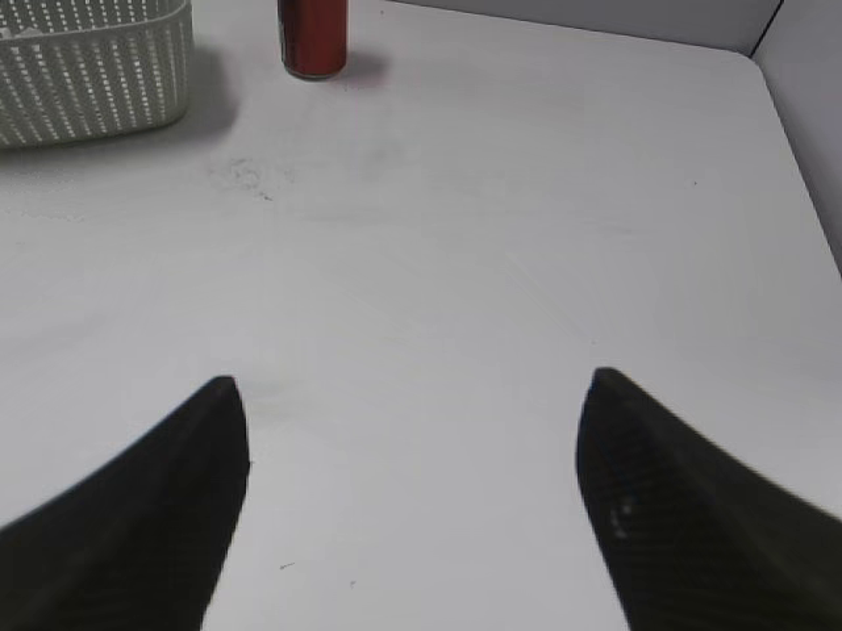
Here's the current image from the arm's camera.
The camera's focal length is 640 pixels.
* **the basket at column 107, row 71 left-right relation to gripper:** Left
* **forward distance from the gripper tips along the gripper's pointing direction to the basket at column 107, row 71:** 13.8 inches
